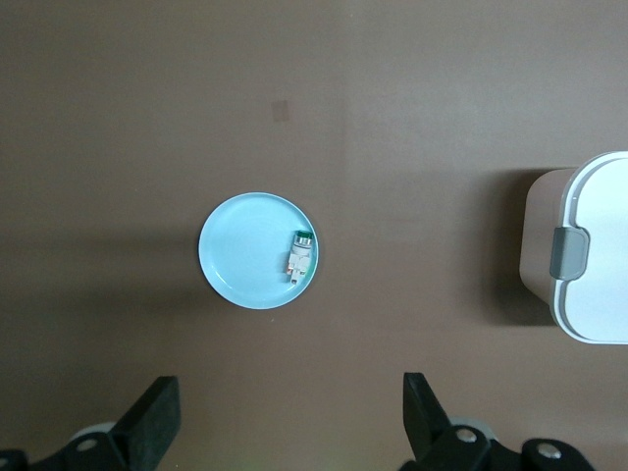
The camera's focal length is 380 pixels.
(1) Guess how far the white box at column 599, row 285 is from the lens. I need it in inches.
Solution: 18.1in
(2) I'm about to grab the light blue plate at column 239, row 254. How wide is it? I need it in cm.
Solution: 18.8cm
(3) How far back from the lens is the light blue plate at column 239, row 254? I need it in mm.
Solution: 603mm
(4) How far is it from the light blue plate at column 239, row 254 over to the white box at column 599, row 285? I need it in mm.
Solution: 489mm
